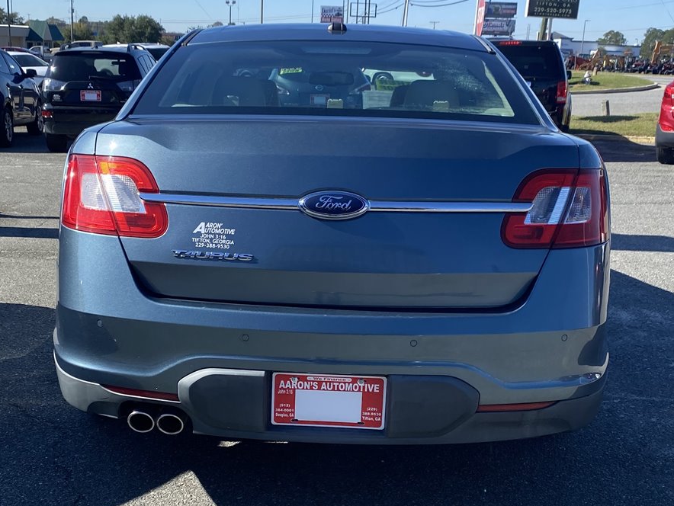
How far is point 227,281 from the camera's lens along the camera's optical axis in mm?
2403

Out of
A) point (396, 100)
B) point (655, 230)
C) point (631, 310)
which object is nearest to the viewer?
point (396, 100)

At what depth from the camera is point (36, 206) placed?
27.4 feet

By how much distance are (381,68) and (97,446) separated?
6.68 ft

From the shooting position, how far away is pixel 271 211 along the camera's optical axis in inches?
93.4

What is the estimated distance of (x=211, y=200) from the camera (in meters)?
2.39

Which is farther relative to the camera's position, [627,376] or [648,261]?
[648,261]

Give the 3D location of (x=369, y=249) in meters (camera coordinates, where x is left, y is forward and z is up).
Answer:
(-0.10, 2.36, 0.01)

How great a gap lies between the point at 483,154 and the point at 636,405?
1937 millimetres

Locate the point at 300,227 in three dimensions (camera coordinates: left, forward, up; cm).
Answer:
(11, 237, 8)

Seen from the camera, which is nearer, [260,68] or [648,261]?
[260,68]

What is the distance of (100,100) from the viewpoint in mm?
12132

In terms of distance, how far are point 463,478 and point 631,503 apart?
0.62 meters

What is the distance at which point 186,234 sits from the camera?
94.5 inches

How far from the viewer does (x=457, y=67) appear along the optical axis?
11.3ft

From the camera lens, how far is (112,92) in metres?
12.1

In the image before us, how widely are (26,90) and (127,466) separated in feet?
42.1

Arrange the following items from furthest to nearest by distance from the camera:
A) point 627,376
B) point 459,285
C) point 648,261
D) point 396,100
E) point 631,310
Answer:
point 648,261 > point 631,310 > point 627,376 > point 396,100 > point 459,285

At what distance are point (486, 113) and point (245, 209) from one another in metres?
1.16

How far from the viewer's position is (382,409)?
2.43m

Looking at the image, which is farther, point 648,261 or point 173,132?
point 648,261

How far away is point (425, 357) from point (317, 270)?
42cm

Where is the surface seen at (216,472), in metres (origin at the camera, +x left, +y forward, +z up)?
(0.47, 3.06, -0.84)
